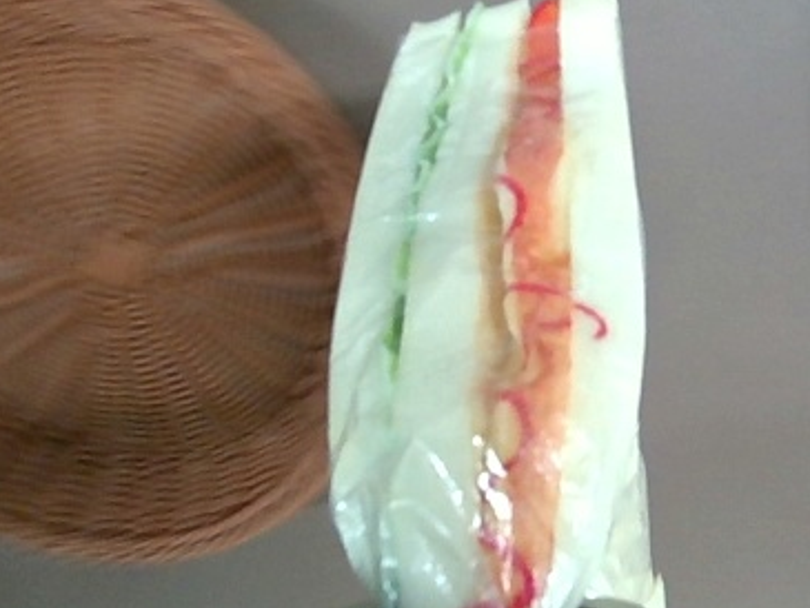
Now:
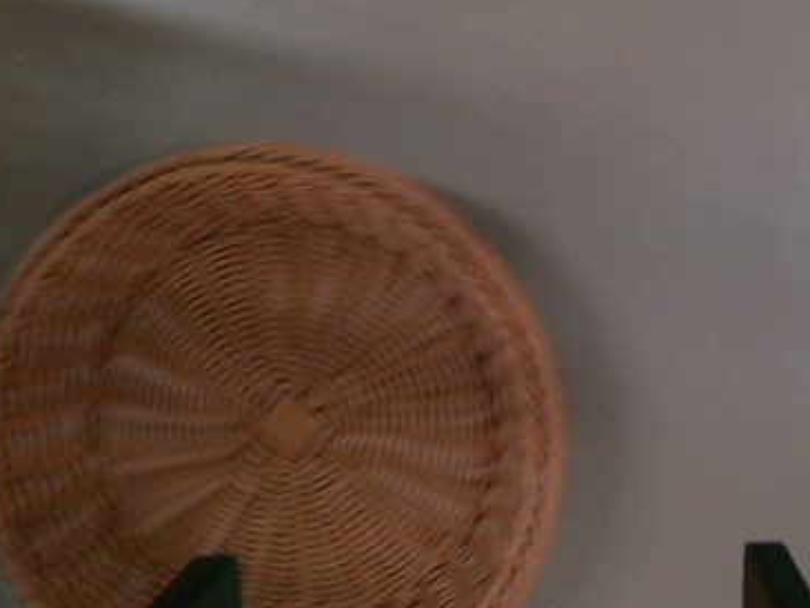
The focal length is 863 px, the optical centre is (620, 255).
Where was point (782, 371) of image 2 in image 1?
hidden
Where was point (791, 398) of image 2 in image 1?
hidden
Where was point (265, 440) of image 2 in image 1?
[98, 278]
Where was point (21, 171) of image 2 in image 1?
out of view
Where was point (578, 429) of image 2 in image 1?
hidden
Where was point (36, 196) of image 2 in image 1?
out of view
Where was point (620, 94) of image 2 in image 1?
out of view
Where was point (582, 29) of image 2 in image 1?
out of view
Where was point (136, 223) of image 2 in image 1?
out of view
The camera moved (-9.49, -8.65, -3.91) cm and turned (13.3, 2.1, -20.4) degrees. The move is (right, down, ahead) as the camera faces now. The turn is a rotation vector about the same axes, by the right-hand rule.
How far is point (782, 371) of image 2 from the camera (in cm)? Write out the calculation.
In image 1: hidden, so can't triangulate
Depth: about 47.6 cm
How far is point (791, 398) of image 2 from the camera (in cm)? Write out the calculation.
In image 1: hidden, so can't triangulate
Depth: about 47.7 cm
